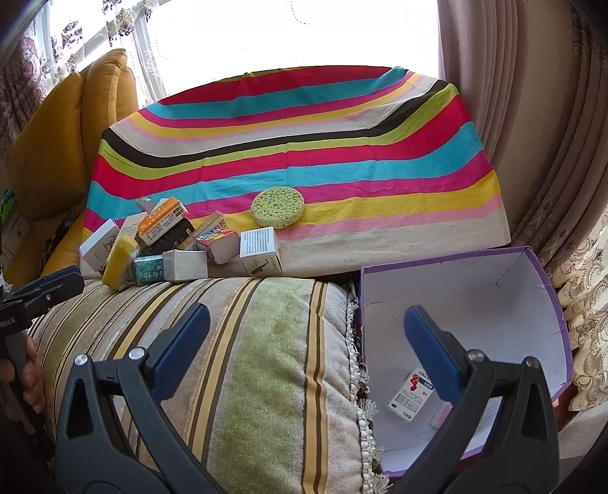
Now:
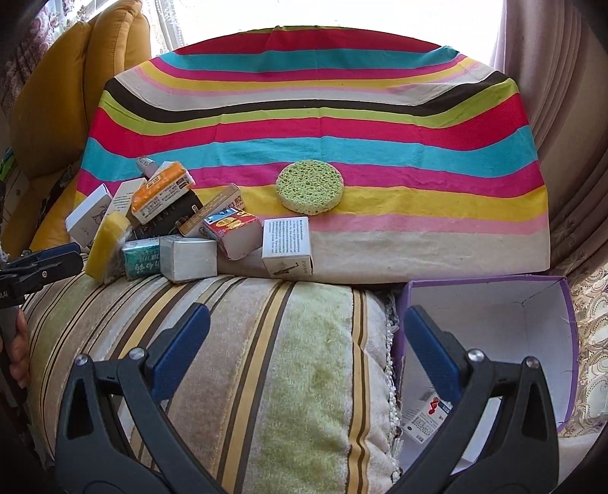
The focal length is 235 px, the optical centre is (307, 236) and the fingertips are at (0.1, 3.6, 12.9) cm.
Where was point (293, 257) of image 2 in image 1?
[262, 254]
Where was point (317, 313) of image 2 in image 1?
[281, 290]
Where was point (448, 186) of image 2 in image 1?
[397, 190]
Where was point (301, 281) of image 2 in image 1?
[272, 276]
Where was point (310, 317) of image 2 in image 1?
[275, 292]
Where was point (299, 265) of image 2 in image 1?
[269, 262]
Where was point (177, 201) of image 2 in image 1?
[175, 227]
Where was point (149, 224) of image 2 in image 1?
[153, 245]
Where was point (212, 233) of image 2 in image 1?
[202, 246]
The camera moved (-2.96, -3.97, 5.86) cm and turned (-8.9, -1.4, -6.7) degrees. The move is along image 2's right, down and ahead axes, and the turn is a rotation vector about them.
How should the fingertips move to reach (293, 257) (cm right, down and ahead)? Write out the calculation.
Match in image 1: (262, 254)
Lens distortion: small
Without the rotation = (262, 254) rotated by (8.9, 1.4, 6.7) degrees = (268, 212)
Parallax in y = 212 − 257 = -45 px
Pixels from centre = 212 − 236 = -24 px
Depth = (focal length × move down − pixels from centre × move ahead) / parallax = (235 × (-3.97) − (-24) × 5.86) / (-45) = (-932.95 − (-140.64)) / (-45) = -792.31 / (-45) = 17.6 cm
Right of the camera = (x − centre x) × depth / focal length = (293 − 307) × 17.6 / 235 = -1.0 cm
Down from the camera = (y − centre y) × depth / focal length = (257 − 236) × 17.6 / 235 = 1.6 cm
From the fingertips = (right, down, depth) − fingertips = (-1.0, 1.6, 17.6) − (0.1, 3.6, 12.9) = (-1.1, -2.0, 4.7) cm
Between the fingers? no
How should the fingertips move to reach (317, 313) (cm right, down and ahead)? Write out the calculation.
Match in image 1: (281, 290)
Lens distortion: small
Without the rotation = (281, 290) rotated by (8.9, 1.4, 6.7) degrees = (283, 250)
Parallax in y = 250 − 313 = -63 px
Pixels from centre = 250 − 236 = 14 px
Depth = (focal length × move down − pixels from centre × move ahead) / parallax = (235 × (-3.97) − 14 × 5.86) / (-63) = (-932.95 − 82.04) / (-63) = -1014.99 / (-63) = 16.1 cm
Right of the camera ≈ 0.7 cm
Down from the camera ≈ 5.6 cm
From the fingertips = (right, down, depth) − fingertips = (0.7, 5.6, 16.1) − (0.1, 3.6, 12.9) = (0.6, 2.0, 3.2) cm
Between the fingers? no
